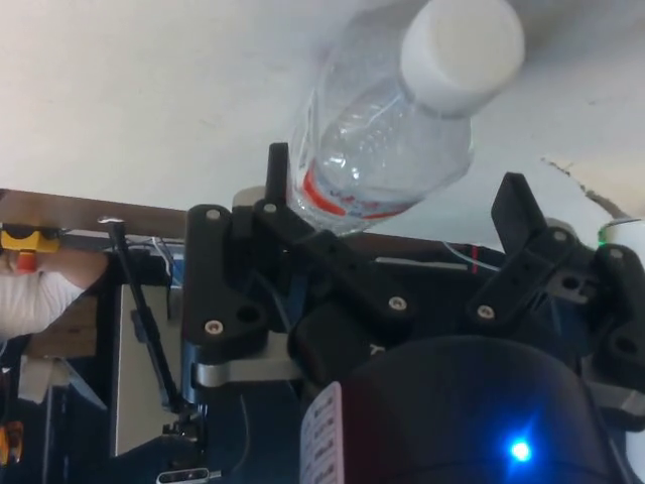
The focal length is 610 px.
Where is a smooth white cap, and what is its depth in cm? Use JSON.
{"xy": [461, 45], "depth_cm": 16.8}
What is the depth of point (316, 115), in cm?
23.1
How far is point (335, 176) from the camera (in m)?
0.230
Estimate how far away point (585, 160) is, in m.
0.404
